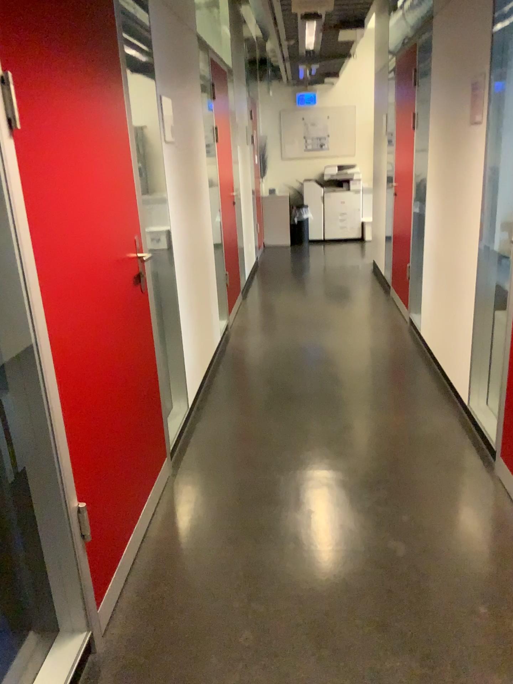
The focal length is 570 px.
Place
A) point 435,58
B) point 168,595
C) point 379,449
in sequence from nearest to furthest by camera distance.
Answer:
point 168,595, point 379,449, point 435,58

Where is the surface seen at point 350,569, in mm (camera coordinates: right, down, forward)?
(335, 831, 2014)

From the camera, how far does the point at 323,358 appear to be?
3.99m

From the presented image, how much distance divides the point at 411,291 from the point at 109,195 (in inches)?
116

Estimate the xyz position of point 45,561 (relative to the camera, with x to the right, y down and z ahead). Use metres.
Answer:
(-0.60, 0.64, 1.61)

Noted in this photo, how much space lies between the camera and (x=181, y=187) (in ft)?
10.4

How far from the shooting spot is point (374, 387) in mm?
3471

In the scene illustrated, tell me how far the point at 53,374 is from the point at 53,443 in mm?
187

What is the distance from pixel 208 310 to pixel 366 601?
8.04ft

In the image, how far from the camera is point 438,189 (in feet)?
11.6

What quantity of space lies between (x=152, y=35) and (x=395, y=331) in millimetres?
2721

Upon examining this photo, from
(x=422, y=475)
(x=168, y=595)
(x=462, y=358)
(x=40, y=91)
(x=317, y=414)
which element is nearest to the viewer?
(x=40, y=91)

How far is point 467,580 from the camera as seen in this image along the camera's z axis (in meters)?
1.93

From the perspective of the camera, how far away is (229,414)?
10.7 feet

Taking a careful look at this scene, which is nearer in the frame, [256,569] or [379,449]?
[256,569]

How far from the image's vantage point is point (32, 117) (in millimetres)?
1418

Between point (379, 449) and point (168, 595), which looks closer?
point (168, 595)

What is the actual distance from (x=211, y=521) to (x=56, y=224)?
1.36 meters

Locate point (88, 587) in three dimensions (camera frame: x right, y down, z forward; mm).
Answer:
(-495, 749, 1682)

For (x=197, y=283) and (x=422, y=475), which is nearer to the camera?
(x=422, y=475)

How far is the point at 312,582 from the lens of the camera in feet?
6.44

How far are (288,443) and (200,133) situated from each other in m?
2.19

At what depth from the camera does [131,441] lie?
2166 millimetres
